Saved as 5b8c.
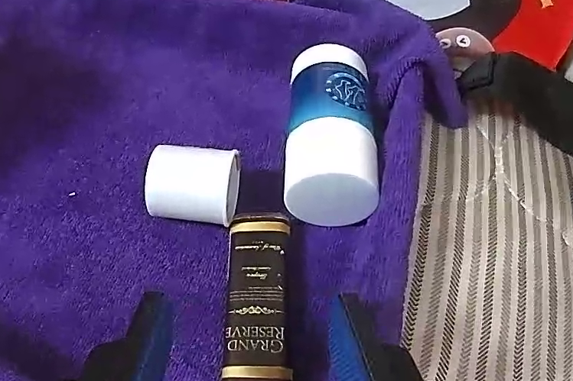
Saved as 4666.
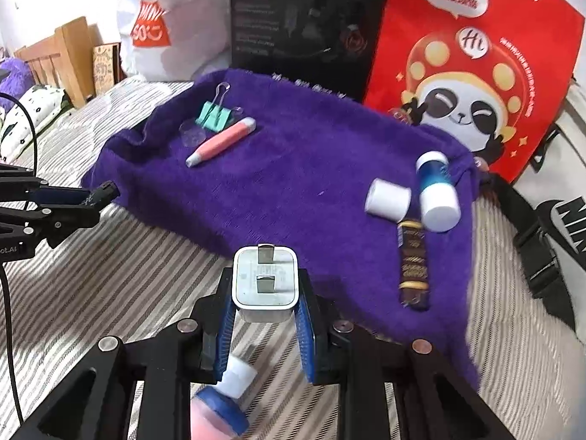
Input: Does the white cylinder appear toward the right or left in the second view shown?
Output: Right
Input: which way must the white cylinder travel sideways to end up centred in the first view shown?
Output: Right
